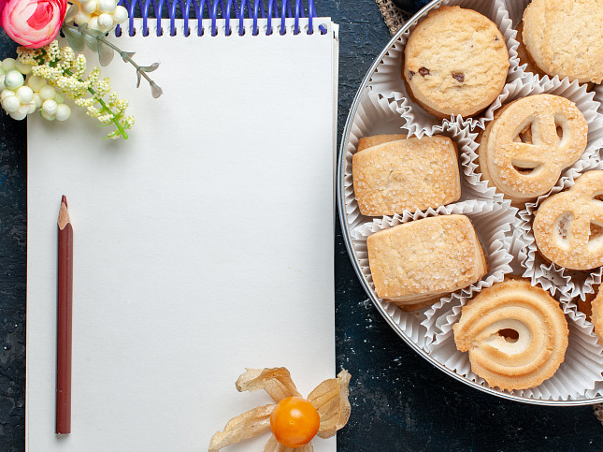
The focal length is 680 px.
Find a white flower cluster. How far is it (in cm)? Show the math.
Location: (78, 85)
Endpoints: (20, 47), (132, 126)
Apparent span = √((132 − 20)² + (126 − 47)²) = 137 px
Physical span ≈ 6.3 cm
Distance from the camera = focal length × physical span ÷ apparent span = 680 × 6.3 ÷ 137 = 31.3 cm
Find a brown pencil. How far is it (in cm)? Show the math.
Location: (63, 321)
Endpoints: (63, 433), (64, 196)
Apparent span = √((64 − 63)² + (433 − 196)²) = 237 px
Physical span ≈ 11.5 cm
Distance from the camera = focal length × physical span ÷ apparent span = 680 × 11.5 ÷ 237 = 33.0 cm
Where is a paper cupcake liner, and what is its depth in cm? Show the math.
Location: (556, 386)
Endpoints: (435, 333), (601, 374)
Apparent span = √((601 − 435)² + (374 − 333)²) = 171 px
Physical span ≈ 8.0 cm
Distance from the camera = focal length × physical span ÷ apparent span = 680 × 8.0 ÷ 171 = 31.8 cm
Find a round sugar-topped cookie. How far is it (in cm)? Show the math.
Location: (455, 63)
Endpoints: (442, 118), (466, 8)
Apparent span = √((466 − 442)² + (118 − 8)²) = 113 px
Physical span ≈ 5.0 cm
Distance from the camera = focal length × physical span ÷ apparent span = 680 × 5.0 ÷ 113 = 30.1 cm
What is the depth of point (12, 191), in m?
0.34
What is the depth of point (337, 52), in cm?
34.3
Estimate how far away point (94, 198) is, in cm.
33.5
